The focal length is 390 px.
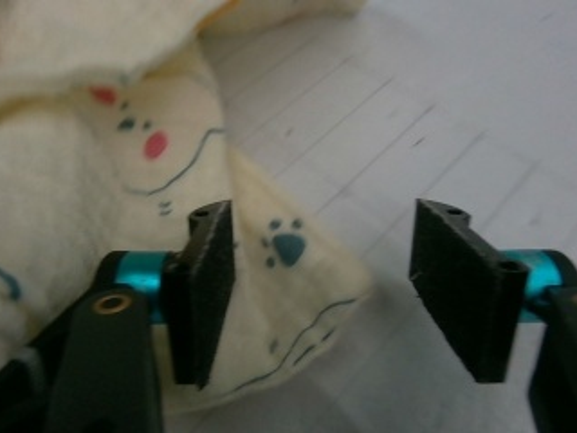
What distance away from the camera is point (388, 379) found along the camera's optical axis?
98mm

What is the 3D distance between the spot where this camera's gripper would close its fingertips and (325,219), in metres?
0.011

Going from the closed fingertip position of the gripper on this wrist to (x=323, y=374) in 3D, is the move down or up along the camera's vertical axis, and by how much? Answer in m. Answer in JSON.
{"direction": "down", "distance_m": 0.034}

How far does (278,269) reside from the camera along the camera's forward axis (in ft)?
0.310

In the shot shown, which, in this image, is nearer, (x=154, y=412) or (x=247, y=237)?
(x=154, y=412)

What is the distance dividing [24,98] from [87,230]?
0.222 ft

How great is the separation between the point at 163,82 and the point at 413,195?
4.00 inches

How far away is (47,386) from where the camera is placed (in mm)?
62

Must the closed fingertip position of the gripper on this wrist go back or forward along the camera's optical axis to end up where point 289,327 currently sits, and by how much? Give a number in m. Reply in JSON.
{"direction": "back", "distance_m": 0.023}

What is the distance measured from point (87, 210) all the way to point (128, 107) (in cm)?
5.0

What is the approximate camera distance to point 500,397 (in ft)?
0.310

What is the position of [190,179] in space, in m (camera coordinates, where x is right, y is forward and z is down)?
(-0.030, 0.120, -0.011)

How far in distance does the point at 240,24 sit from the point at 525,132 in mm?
119

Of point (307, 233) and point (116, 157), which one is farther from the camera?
point (116, 157)

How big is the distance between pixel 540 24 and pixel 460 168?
0.276 ft

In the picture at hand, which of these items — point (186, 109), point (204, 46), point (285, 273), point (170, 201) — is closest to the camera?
point (285, 273)

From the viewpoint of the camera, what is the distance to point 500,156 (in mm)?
129

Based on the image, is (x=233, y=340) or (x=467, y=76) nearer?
(x=233, y=340)

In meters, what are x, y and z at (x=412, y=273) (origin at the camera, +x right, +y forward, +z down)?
(0.034, 0.110, 0.016)

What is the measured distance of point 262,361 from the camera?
100 mm

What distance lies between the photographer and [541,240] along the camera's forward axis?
11.4 cm

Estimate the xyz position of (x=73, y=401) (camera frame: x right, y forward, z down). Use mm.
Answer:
(-27, 49, 23)

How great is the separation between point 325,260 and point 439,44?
4.54 inches

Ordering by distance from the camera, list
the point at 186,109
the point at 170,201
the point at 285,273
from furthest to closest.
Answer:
the point at 186,109
the point at 170,201
the point at 285,273

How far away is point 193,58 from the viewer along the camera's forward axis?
15.3 cm

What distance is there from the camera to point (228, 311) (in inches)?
3.54

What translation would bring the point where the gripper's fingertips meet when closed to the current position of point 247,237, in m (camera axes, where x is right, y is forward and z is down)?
(-0.018, -0.012, -0.001)
